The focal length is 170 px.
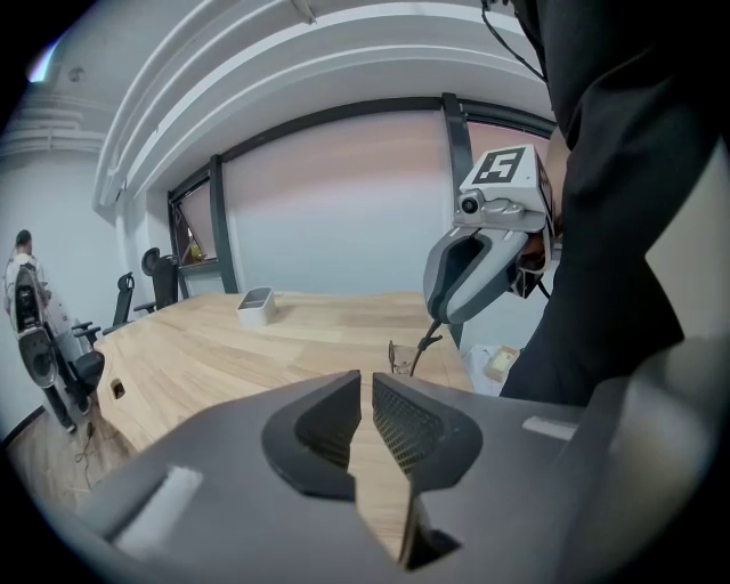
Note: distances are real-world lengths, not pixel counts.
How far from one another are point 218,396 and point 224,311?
510 mm

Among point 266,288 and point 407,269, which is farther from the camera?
point 407,269

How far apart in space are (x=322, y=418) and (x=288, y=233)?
4.116 feet

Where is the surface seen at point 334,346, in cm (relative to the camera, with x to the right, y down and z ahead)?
(-6.6, 12.7, 36.7)

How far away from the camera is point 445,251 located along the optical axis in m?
0.170

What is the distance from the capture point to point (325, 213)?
103.0 centimetres

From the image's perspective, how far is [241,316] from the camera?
444mm

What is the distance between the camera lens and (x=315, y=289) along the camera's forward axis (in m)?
1.197

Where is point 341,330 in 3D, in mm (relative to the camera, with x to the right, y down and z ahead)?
(-60, 108, 436)

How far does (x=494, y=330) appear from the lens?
965 millimetres

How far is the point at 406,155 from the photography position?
2.763 feet

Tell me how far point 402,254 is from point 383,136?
74.2 centimetres

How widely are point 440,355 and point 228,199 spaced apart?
5.765ft

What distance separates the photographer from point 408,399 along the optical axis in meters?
0.068

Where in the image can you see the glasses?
[420,348]

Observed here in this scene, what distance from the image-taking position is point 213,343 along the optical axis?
1.208 ft

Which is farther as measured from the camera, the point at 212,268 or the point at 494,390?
the point at 212,268

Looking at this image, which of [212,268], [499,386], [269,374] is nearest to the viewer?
[269,374]
